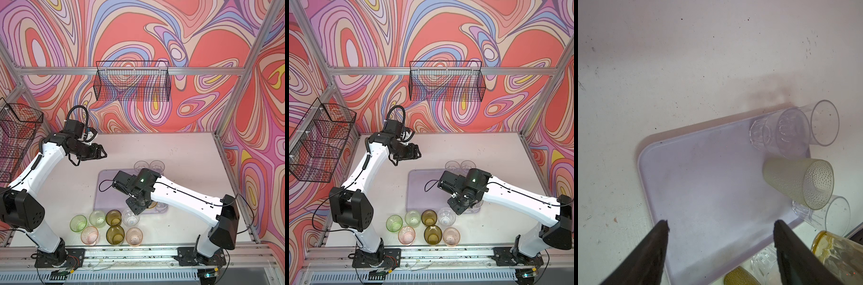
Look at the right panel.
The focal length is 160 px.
Q: how far ahead along the gripper direction is the pale yellow-green dimpled tumbler at x=797, y=182
Give it in centimetres.
A: ~14.4 centimetres
Q: What's the lateral misalignment of the pale yellow-green dimpled tumbler at x=797, y=182 relative to the jaws, in centimetres?
A: right by 12.9 centimetres
